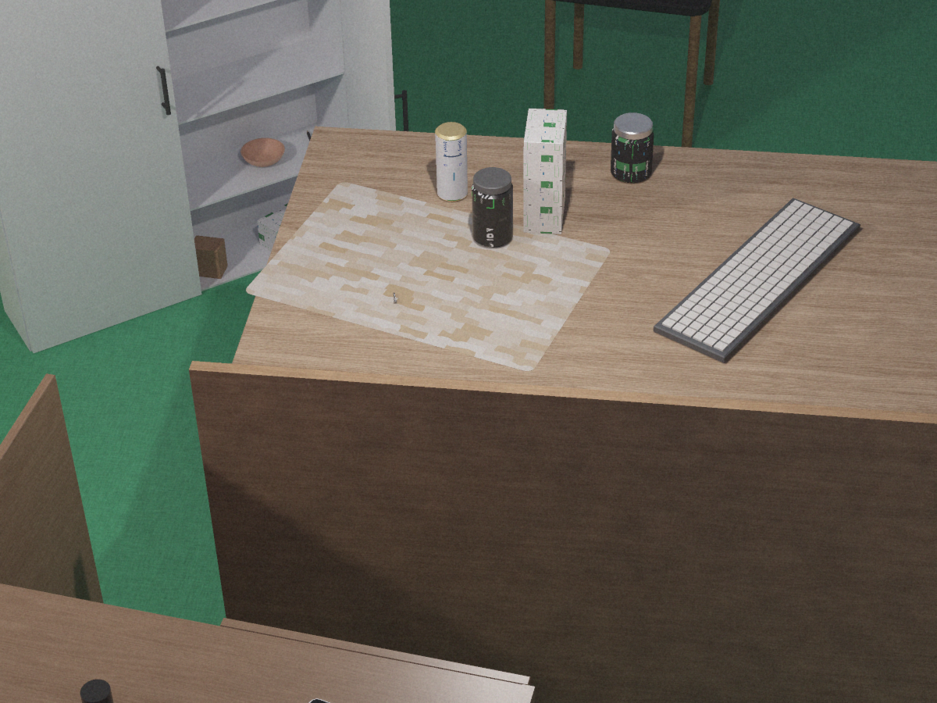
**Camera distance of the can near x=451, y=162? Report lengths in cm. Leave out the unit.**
311

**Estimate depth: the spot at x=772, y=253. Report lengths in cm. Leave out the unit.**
301

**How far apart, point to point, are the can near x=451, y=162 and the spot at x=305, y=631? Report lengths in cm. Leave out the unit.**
82

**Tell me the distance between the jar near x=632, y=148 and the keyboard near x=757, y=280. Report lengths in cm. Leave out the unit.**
35

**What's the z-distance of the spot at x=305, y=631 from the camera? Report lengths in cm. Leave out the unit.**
297

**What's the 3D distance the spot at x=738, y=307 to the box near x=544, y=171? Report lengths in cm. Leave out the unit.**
39

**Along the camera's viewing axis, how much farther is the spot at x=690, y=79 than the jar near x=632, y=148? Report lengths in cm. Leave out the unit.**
162

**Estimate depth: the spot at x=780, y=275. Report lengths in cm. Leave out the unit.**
297

